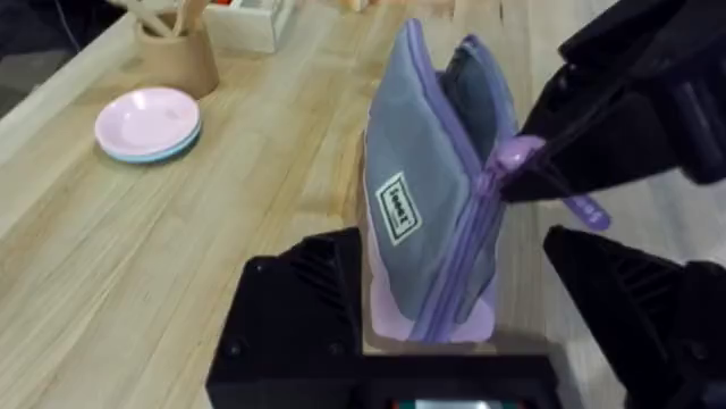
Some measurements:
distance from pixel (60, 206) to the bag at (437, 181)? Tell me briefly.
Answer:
I get 273mm.
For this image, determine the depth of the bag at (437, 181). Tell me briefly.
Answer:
Depth: 203mm.
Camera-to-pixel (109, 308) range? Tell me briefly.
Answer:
254mm from the camera.
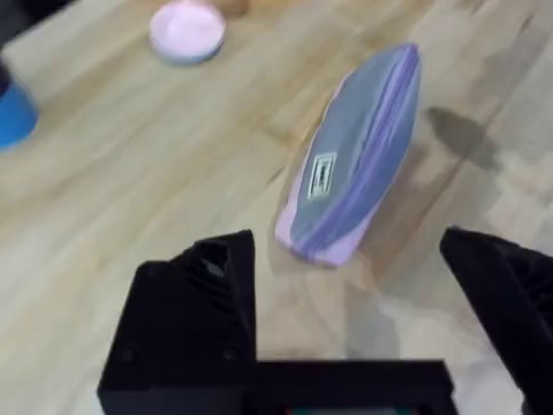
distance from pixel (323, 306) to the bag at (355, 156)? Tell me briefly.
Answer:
I get 132mm.
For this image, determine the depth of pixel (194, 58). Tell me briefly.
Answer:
Depth: 448mm.
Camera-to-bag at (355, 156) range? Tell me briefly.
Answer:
322mm from the camera.
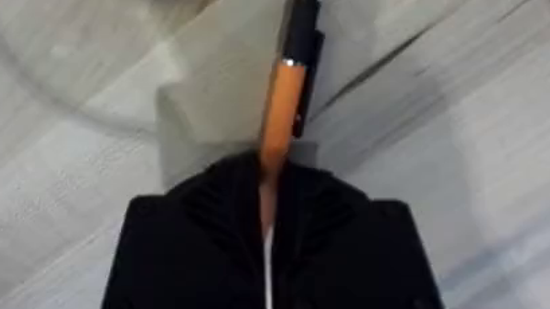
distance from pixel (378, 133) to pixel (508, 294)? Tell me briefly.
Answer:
I get 118mm.
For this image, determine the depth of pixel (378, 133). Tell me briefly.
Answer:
Depth: 205mm.
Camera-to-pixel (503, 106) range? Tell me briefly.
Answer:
204mm from the camera.
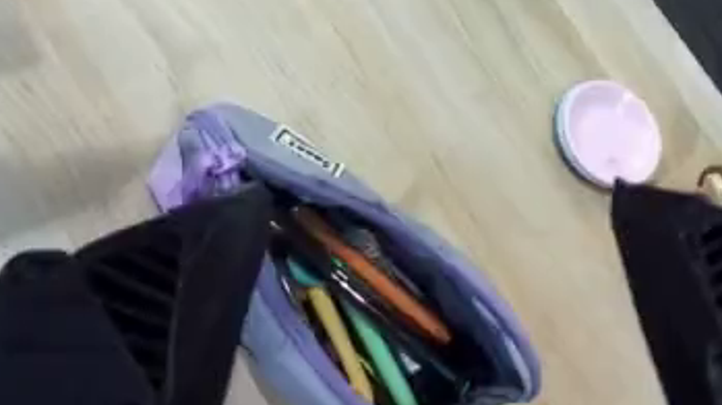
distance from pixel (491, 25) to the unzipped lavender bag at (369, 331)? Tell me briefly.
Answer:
I get 241mm.
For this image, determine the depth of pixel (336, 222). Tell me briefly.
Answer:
Depth: 396mm.
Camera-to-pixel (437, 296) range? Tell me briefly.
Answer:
397mm from the camera.
